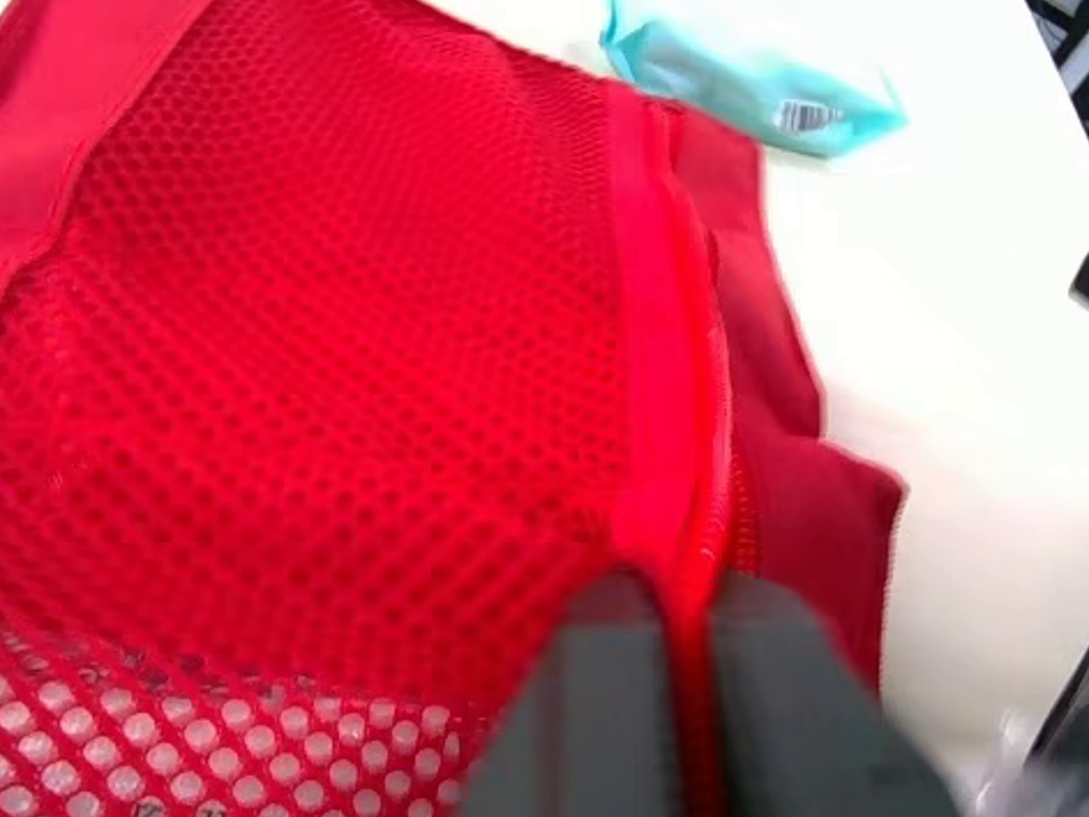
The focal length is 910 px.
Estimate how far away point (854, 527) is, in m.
0.16
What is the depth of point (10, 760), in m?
0.09
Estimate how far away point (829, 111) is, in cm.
28.1
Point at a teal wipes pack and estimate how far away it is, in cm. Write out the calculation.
Location: (679, 42)
Opposite edges: (609, 7), (898, 129)
Span in pixels = √((898 - 609)² + (129 - 7)²) = 314 px
Real span ≈ 10.0 cm
Depth = focal length · real span / span in pixels = 910 · 10.0 / 314 = 29.0 cm
